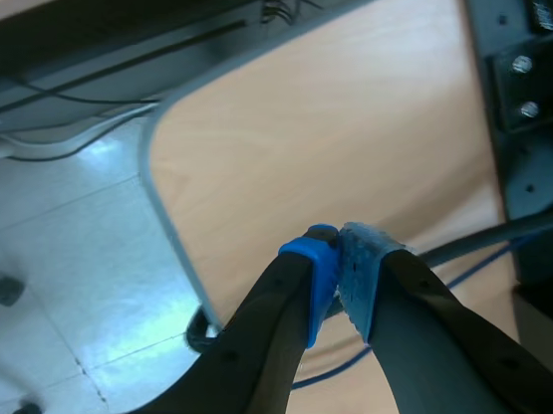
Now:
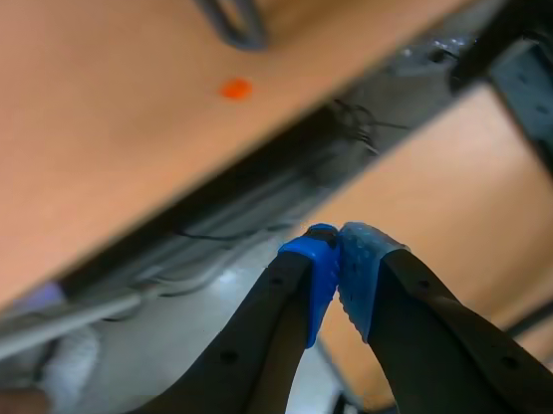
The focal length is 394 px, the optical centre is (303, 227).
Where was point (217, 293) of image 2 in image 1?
[86, 165]
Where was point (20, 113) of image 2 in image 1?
out of view
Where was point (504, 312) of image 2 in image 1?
hidden
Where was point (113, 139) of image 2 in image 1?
out of view
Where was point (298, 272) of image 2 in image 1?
on the gripper
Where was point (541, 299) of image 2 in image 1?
[436, 238]
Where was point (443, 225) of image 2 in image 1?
[357, 138]
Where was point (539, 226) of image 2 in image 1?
[457, 160]
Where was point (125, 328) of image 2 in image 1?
out of view
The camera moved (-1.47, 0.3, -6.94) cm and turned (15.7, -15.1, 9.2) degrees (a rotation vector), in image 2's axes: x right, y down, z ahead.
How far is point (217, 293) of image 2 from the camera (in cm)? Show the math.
Same point in image 1: (86, 165)
Lens distortion: small
Corrected for the turn = (86, 165) rotated by (-15.7, 15.1, -9.2) degrees = (208, 299)
Shift in x = 208 - 217 = -9 px, too small to triangulate
Estimated depth ≈ 110.7 cm
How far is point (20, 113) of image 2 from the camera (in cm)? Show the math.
Same point in image 1: out of view, so can't triangulate
Estimated depth ≈ 39.3 cm
